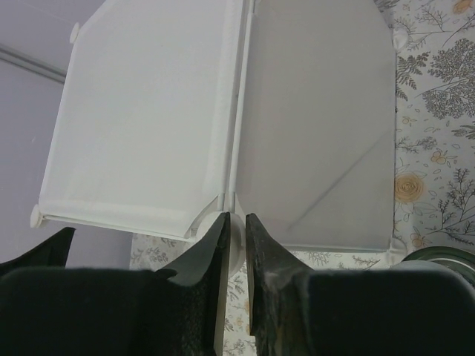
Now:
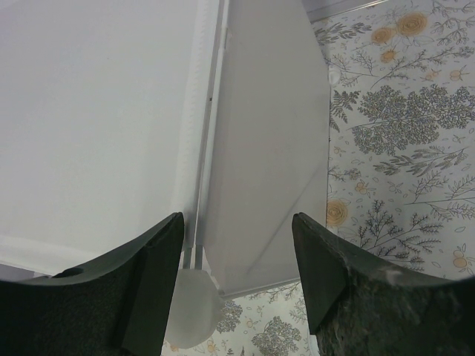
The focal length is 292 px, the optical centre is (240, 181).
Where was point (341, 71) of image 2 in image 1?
[407, 33]
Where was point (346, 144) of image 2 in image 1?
[416, 112]
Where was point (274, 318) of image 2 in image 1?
hidden
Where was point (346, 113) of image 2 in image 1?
[414, 78]
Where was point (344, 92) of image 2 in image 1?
[410, 56]
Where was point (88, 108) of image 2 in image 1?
[149, 95]
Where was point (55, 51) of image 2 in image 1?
[124, 56]
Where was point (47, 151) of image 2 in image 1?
[121, 138]
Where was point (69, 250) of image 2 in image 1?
[139, 215]
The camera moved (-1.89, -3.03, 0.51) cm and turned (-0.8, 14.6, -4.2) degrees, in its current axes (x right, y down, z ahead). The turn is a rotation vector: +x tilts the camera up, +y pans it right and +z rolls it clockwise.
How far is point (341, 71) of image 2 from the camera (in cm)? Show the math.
Match in image 1: (407, 33)
Lens distortion: small
Without the rotation = (407, 33) rotated by (0.8, -14.6, 4.2) degrees = (329, 53)
Disparity in y = 53 − 71 = -18 px
Pixels from centre = 53 − 181 = -128 px
Depth = (focal length × move down − pixels from centre × move ahead) ÷ disparity = (292 × (-3.03) − (-128) × 0.51) ÷ (-18) = (-884.76 − (-65.28)) ÷ (-18) = -819.48 ÷ (-18) = 45.5 cm
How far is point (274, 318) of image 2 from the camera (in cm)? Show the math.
Match in image 1: hidden, so can't triangulate
Estimated depth ≈ 42.4 cm
